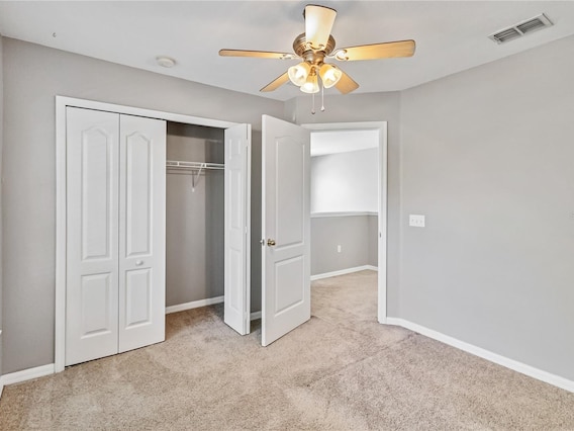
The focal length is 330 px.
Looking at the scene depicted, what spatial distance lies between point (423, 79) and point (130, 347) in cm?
351

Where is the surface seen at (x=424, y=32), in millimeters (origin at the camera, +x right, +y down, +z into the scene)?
(925, -1225, 2207)

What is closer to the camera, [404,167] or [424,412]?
[424,412]

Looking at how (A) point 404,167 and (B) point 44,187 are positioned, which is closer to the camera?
(B) point 44,187

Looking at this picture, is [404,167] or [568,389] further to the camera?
[404,167]

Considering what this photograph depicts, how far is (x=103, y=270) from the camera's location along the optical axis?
2.61 m

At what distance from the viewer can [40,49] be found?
2.34 m

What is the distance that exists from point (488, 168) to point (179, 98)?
2.75 meters

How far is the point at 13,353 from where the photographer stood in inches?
89.6

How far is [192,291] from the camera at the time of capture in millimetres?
3849

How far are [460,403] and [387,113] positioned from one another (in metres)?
2.57

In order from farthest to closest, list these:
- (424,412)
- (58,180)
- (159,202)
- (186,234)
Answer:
1. (186,234)
2. (159,202)
3. (58,180)
4. (424,412)

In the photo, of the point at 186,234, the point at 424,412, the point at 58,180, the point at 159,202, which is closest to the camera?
the point at 424,412

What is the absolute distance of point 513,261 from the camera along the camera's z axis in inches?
101

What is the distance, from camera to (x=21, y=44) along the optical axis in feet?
7.45

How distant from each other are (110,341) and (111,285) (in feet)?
1.50

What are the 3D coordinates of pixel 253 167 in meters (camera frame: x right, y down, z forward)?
(-0.36, -0.51, 3.48)

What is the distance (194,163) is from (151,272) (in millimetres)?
1324

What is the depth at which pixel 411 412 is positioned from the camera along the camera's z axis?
2.02 meters

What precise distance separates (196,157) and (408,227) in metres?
2.45

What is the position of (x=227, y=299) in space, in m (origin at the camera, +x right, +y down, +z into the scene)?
(-0.61, 0.87, 3.38)

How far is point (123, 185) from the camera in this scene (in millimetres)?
2676

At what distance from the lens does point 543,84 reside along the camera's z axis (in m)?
2.39
